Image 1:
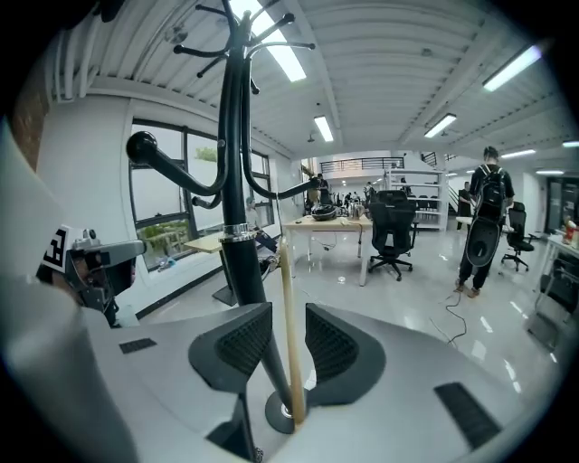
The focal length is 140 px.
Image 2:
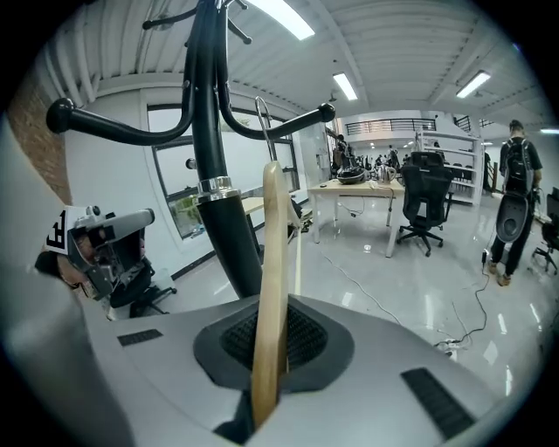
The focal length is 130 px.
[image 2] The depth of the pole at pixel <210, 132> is 0.11 meters.
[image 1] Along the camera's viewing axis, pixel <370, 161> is 3.65 meters out.
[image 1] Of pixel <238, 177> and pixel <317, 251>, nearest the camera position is pixel <238, 177>.
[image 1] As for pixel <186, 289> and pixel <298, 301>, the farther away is pixel <186, 289>.
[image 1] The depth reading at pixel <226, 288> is 1.65 meters.
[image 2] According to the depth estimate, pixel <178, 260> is 1.64 meters from the camera.
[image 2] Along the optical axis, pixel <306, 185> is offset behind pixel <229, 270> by 3.59 meters.
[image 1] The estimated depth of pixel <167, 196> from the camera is 1.60 meters.
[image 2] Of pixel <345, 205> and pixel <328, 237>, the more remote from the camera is pixel <345, 205>.
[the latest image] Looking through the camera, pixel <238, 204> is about 0.14 meters away.
